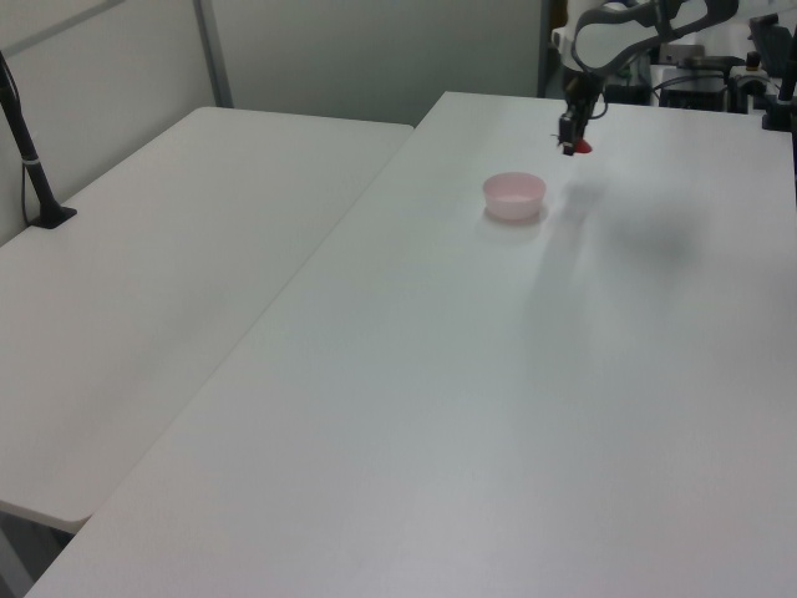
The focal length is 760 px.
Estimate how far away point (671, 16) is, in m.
1.049
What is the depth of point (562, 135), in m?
1.383
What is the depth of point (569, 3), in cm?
124.0
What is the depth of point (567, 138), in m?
1.389
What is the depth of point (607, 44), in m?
1.126
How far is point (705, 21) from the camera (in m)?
1.028
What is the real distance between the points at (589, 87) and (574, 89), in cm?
2.6
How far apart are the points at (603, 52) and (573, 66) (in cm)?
16.4
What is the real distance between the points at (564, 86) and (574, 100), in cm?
3.0
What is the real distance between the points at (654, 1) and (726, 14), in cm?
10.2
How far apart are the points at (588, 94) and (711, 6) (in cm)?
33.2
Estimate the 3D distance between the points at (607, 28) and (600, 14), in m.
0.026
